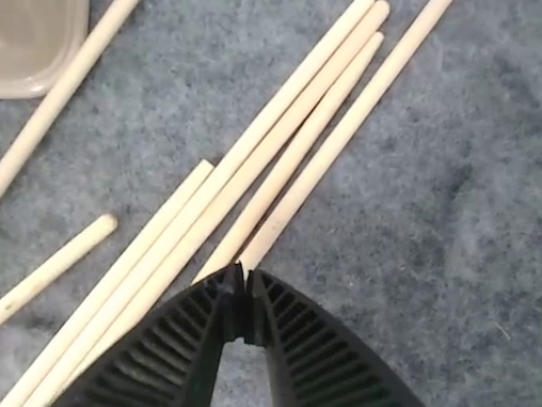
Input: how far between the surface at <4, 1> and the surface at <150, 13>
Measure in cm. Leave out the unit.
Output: 4.5
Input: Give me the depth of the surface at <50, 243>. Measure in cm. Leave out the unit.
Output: 14.7
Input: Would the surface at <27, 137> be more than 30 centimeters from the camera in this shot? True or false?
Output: False
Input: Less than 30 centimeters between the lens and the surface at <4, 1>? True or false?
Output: True
